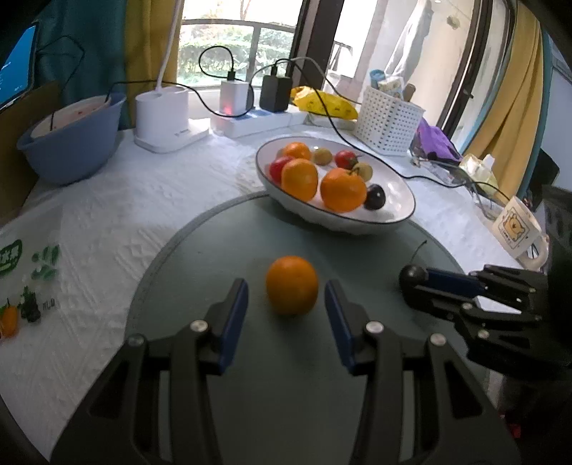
Would the part of the white bowl at pixel x=400, y=192 be in the half of this photo touching the neighbouring image if the neighbour went on the left?
Answer:
no
Coming at the loose orange at pixel x=292, y=284 from the side opposite the cherry at pixel x=413, y=276: is that the right or left in the camera image?
Answer:
left
Would the cherry at pixel x=413, y=276 be in the half of this photo touching the neighbouring image if the neighbour went on the left?
Answer:
no
